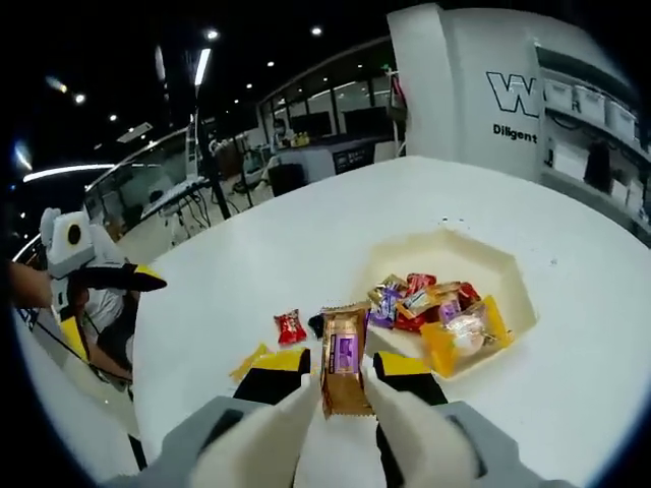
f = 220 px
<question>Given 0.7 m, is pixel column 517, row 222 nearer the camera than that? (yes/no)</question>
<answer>Yes</answer>
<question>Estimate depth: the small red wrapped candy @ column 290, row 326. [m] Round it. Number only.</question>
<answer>0.22</answer>
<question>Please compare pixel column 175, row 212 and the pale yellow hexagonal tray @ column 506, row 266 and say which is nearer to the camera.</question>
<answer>pale yellow hexagonal tray @ column 506, row 266</answer>
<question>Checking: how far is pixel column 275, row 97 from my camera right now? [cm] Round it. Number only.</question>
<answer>436</answer>
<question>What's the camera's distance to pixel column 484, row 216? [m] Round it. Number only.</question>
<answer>0.38</answer>
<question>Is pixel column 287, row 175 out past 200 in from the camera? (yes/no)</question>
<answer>No</answer>
